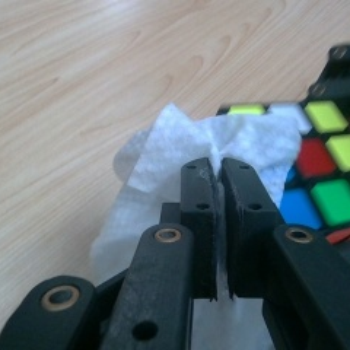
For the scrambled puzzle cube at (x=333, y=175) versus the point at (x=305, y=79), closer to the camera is the scrambled puzzle cube at (x=333, y=175).
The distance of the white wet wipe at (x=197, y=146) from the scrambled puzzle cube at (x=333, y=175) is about 51 mm.
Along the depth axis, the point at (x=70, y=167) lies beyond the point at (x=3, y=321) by 53 mm.
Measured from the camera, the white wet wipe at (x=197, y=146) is 104 mm away.
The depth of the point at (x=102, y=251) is 133 mm.
